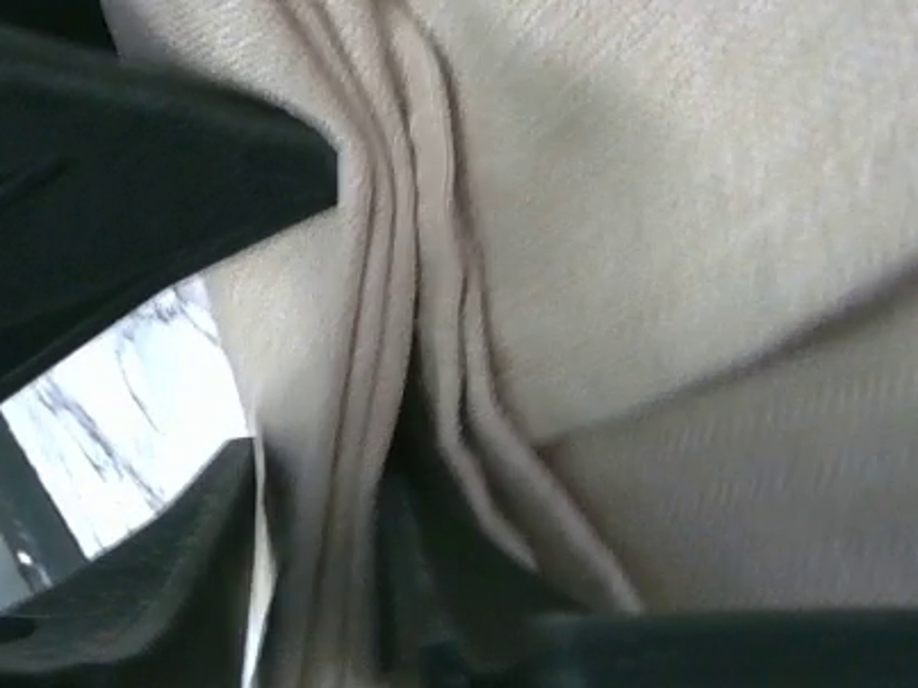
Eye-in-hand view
[INFO] measured fingertip distance to the cloth at (684,80): 8.4 centimeters.
